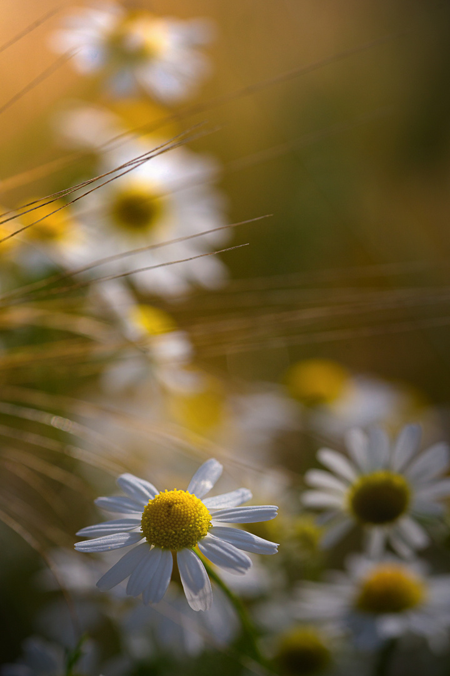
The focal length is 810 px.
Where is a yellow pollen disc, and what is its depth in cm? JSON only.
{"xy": [175, 520], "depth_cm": 9.9}
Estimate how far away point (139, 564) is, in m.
0.098
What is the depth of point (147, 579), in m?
0.096
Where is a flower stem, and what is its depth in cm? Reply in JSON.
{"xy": [239, 610], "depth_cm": 11.2}
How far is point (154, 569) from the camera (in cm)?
9.7
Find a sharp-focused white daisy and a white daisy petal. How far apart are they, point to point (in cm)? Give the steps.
Sharp-focused white daisy: pixel (176, 536), depth ≈ 9.8 cm
White daisy petal: pixel (109, 542), depth ≈ 9.7 cm
Offset in the image plane ≈ 0.8 cm
Depth offset = 9.8 - 9.7 = 0.1 cm
Total distance = sqrt(offset in the image plane^2 + depth offset^2) = sqrt(0.8^2 + 0.1^2) = 0.8 cm
